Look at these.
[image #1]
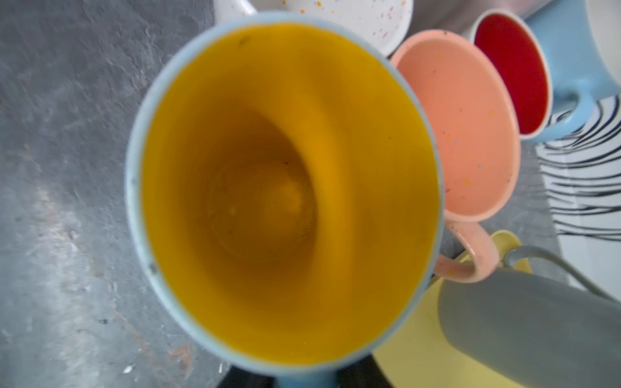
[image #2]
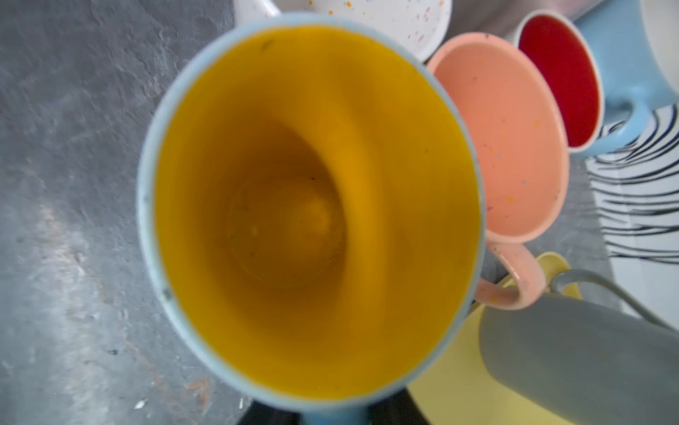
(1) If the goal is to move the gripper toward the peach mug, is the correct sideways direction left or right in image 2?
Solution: right
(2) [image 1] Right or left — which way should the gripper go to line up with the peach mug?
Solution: right
